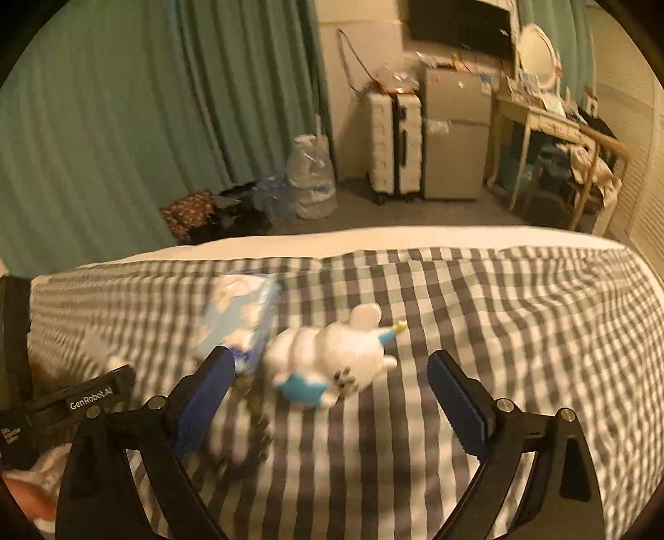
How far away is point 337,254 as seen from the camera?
19.9 cm

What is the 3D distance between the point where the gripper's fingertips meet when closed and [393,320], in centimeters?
4.3

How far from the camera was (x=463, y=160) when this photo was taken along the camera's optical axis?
1185 mm

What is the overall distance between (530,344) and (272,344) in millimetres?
155

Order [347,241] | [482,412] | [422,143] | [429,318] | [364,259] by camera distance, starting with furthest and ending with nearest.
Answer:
[422,143] → [347,241] → [364,259] → [429,318] → [482,412]

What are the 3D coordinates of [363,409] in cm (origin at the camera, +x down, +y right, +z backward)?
(7.3, 1.7, -12.8)

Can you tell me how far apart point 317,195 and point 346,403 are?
1245 mm

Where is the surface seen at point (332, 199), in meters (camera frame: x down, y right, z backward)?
(-0.430, 0.002, -1.348)

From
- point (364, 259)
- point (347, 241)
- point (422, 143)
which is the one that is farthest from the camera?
point (422, 143)

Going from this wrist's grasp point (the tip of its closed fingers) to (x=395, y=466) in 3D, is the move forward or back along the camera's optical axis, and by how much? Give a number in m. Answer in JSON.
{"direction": "back", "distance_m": 0.023}

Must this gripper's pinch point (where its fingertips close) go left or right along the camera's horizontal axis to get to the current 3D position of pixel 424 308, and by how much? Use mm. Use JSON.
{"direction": "right", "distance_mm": 55}

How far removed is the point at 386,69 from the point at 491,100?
602 mm

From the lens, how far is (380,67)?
3.748ft

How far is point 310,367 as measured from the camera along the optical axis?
0.367 ft

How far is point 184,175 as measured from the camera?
135.8cm

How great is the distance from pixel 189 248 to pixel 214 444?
0.653ft

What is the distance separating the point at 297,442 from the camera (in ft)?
0.409

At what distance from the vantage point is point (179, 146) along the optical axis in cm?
125.0

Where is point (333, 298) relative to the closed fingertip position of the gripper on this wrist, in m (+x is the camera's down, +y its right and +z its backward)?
(-0.023, 0.000, -0.042)

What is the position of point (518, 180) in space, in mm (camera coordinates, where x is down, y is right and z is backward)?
(-596, 1135, -1163)

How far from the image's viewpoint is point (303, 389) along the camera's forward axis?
110 mm

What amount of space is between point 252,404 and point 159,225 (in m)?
1.315

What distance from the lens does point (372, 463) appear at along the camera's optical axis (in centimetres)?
10.9

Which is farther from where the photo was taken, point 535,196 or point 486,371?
point 535,196

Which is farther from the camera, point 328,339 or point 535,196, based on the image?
point 535,196

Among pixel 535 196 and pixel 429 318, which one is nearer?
pixel 429 318

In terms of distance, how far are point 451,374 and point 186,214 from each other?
1586 millimetres
